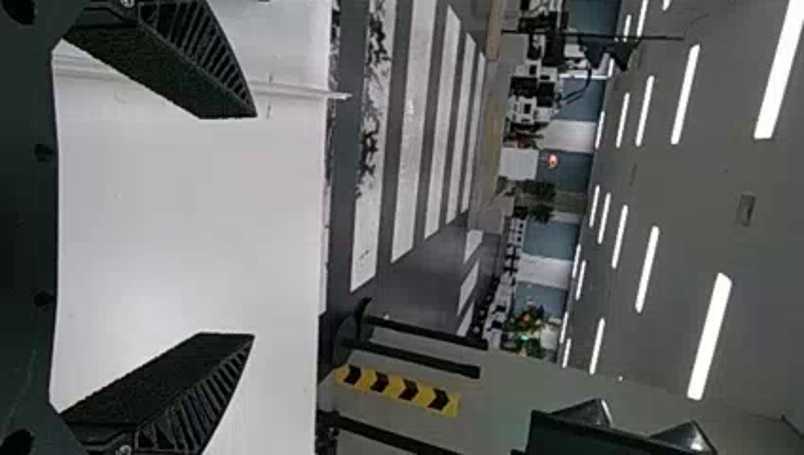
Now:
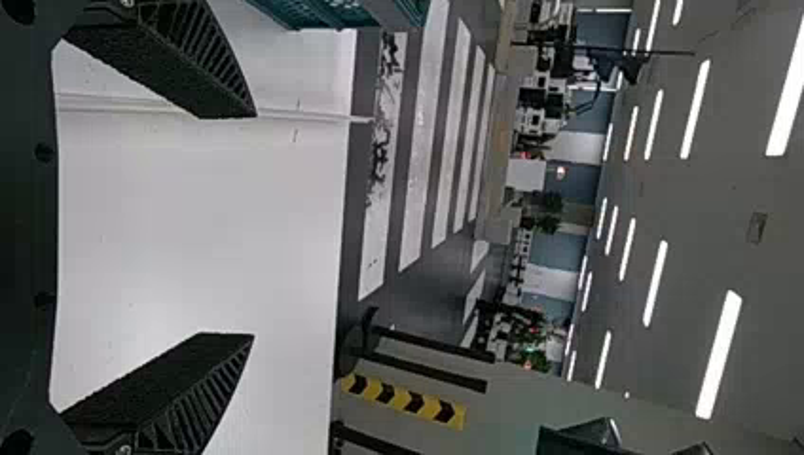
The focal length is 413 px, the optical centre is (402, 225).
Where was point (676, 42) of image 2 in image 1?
[666, 27]
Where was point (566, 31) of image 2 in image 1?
[556, 18]
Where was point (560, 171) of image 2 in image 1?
[552, 160]
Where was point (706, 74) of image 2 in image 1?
[696, 59]
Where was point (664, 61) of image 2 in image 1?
[654, 46]
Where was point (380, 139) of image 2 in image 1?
[369, 128]
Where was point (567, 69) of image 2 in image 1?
[559, 57]
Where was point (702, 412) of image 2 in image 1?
[693, 393]
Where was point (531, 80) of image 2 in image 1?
[523, 69]
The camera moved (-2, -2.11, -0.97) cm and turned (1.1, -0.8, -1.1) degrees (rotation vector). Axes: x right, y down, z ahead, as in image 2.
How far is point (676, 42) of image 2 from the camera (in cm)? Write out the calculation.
Same point in image 1: (666, 27)
Lens distortion: small
With the camera's turn undone = (666, 27) rotated by (-1.1, 0.8, 1.1) degrees = (675, 40)
Parallax in y = 40 - 42 = -2 px, too small to triangulate
Estimated depth ≈ 679.5 cm
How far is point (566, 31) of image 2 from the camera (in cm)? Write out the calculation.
Same point in image 1: (556, 18)
Lens distortion: small
With the camera's turn undone = (556, 18) rotated by (-1.1, 0.8, 1.1) degrees = (565, 30)
Parallax in x = 565 - 566 = -1 px, too small to triangulate
Estimated depth ≈ 817.5 cm
